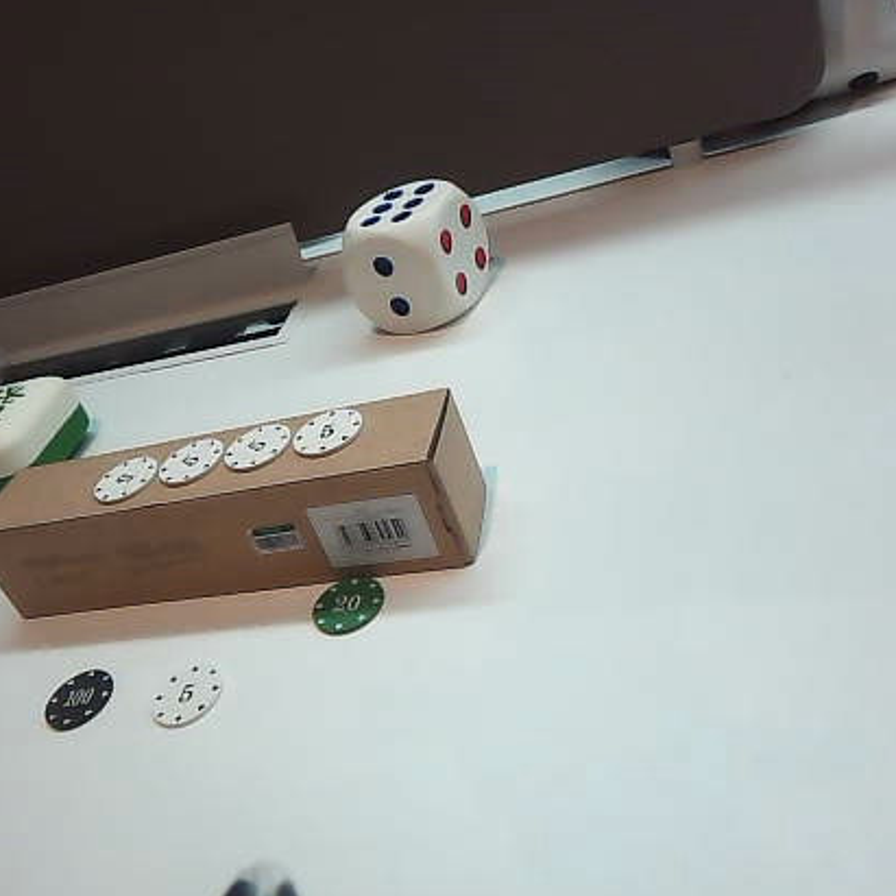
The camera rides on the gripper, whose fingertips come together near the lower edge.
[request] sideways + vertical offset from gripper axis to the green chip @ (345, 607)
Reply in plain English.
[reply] The sideways and vertical offset from the gripper's axis to the green chip @ (345, 607) is 0.003 m to the left and 0.229 m down.
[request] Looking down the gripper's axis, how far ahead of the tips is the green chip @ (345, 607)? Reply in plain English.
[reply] The approach depth from the fingertips to the green chip @ (345, 607) is about 0.339 m.
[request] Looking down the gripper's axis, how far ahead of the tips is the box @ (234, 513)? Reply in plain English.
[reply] The approach depth from the fingertips to the box @ (234, 513) is about 0.371 m.
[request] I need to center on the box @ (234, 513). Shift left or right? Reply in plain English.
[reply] Measured against the claw, the box @ (234, 513) lies left.
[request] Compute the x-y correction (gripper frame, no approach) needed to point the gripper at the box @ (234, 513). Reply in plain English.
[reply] The in-plane displacement from the gripper axis to the box @ (234, 513) amounts to 0.062 m to the left and 0.194 m down.
